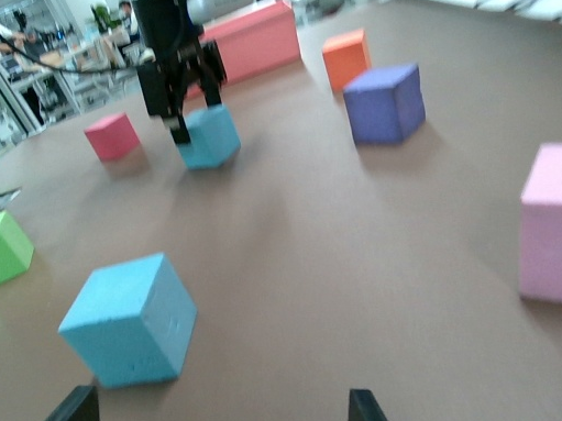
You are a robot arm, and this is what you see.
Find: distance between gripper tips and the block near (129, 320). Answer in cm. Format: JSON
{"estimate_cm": 11.0}
